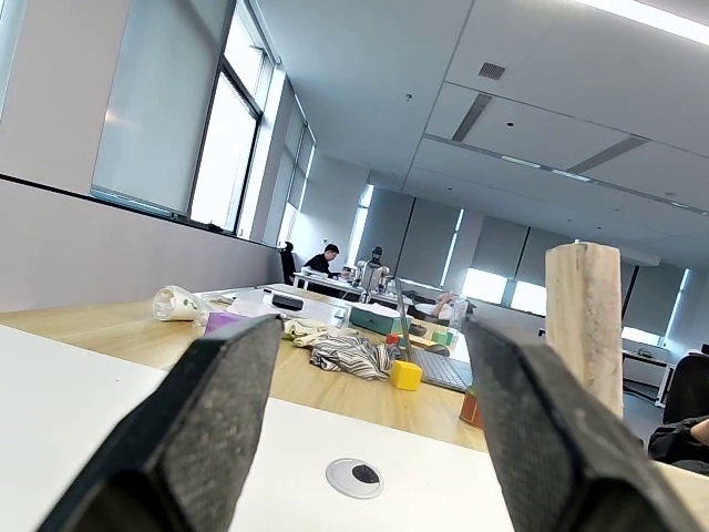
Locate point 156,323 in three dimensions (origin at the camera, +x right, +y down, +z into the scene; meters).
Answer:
(-0.428, 0.063, 0.690)

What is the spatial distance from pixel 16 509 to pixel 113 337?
1.343ft

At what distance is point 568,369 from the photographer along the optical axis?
6.5 cm

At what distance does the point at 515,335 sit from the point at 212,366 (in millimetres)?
64

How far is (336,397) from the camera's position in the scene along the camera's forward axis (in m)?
0.550

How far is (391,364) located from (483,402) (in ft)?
2.168

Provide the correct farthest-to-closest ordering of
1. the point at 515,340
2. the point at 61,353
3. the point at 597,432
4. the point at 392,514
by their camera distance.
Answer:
the point at 61,353 > the point at 392,514 > the point at 515,340 > the point at 597,432

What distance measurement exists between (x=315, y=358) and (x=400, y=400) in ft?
0.646

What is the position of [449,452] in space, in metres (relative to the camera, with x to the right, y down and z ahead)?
(0.108, 0.207, 0.433)

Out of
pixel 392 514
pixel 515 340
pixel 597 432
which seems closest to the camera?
pixel 597 432

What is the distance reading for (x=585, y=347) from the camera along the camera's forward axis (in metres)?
0.161

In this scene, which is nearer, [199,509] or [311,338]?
[199,509]

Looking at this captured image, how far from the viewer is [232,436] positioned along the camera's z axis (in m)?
0.069

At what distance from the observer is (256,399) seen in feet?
0.263

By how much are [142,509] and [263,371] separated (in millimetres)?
37

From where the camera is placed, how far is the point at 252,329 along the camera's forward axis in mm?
78

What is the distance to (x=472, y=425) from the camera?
0.574m

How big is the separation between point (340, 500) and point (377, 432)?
0.461 feet

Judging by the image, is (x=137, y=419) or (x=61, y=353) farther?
(x=61, y=353)

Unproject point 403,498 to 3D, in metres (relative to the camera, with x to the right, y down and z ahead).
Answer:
(0.037, 0.200, 0.326)

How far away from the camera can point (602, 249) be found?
167 mm

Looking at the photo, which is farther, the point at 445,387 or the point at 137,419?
the point at 445,387

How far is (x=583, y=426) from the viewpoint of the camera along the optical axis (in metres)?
0.053
